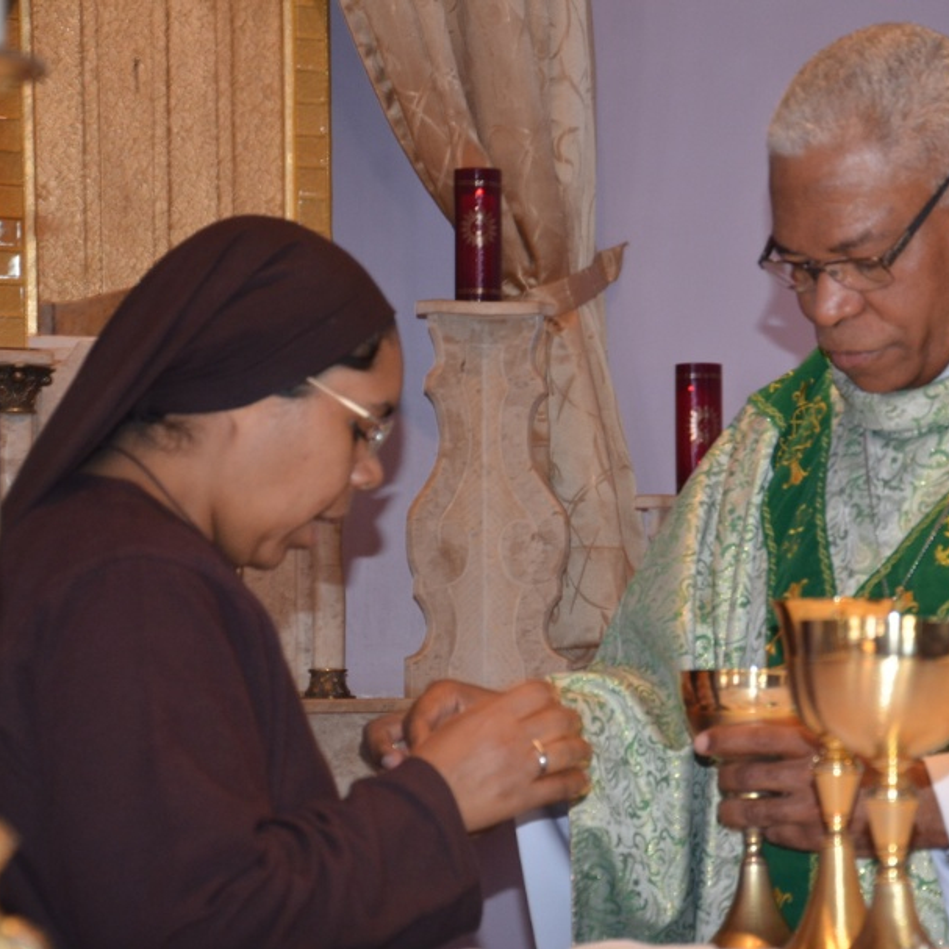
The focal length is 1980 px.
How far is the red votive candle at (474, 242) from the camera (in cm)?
480.1
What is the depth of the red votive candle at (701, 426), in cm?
491.0
